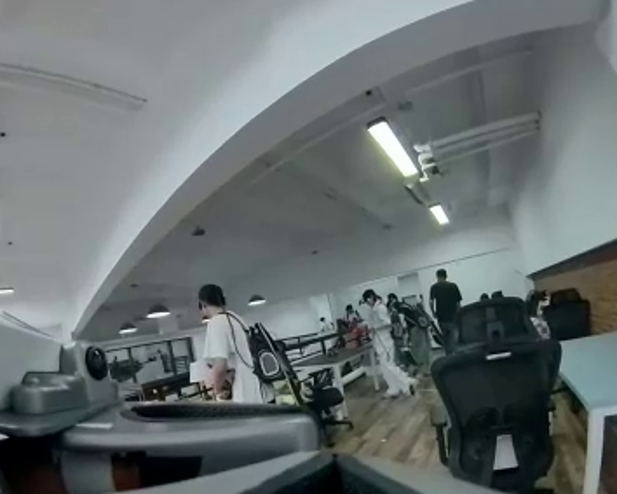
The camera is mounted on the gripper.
Input: Estimate depth: point 305,372. [m] Roughly is fine.
Output: Point 305,372 sits about 3.2 m away.
Input: I'm trying to figure out if point 312,269 or point 431,175 is closer to the camera. Which?
Output: Point 431,175 is nearer the lens.
Input: How far are point 534,470 and point 269,182 from each other, in m? Roughly is fine.
Output: Straight line: 4.3 m.
Input: Give the depth of point 269,182 relative to the camera. [m] Roughly is fine.
Output: I'd say 4.2 m.
Input: By what amount is point 138,157 deeper than point 534,470, in m? Roughly is fine.
Output: My estimate is 1.6 m.
Input: In three-dimensional space, how far apart are point 546,302 and point 305,372, in m? Roughly is fine.
Output: Roughly 3.3 m in a straight line.
Input: How far back from the lens is point 546,302, in m? Roughly is fine.
Output: It's 2.5 m away.
